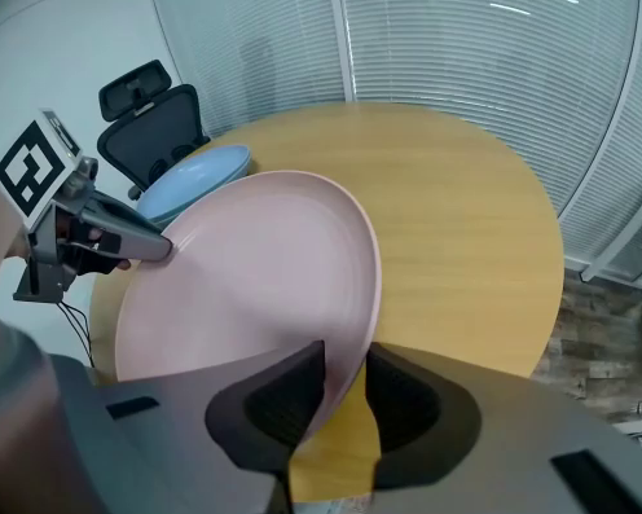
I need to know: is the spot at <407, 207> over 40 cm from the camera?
no
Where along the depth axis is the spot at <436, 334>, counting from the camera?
around 13.4 cm
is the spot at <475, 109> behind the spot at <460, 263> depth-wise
yes
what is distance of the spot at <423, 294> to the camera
around 15.6 cm
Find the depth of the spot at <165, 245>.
around 18.1 cm
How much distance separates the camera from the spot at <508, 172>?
around 23.3 cm
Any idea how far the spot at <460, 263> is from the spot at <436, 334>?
around 7.7 cm
